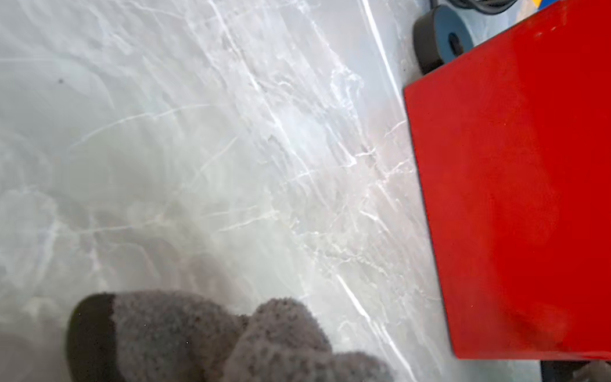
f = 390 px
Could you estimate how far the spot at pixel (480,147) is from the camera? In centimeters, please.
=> The spot at pixel (480,147) sits about 23.9 cm away.
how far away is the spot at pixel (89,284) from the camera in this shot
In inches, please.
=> Depth: 5.5 in.
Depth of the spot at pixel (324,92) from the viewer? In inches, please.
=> 9.3 in.
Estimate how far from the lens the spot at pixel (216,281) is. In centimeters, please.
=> Roughly 16.6 cm from the viewpoint.
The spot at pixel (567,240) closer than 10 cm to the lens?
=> No
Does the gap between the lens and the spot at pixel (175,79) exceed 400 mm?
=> No
